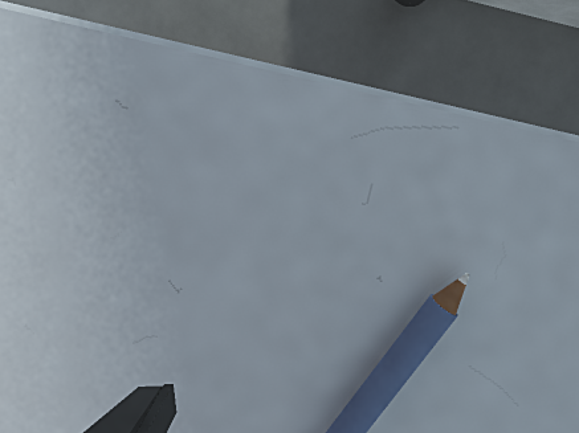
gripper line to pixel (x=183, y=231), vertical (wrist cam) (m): up: 0.02
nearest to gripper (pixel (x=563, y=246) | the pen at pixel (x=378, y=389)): pen at pixel (x=378, y=389)
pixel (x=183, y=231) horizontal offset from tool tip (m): left: 0.06
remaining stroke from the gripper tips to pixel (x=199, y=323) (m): 0.05
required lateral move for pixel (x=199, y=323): left
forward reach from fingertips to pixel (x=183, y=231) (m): 0.05
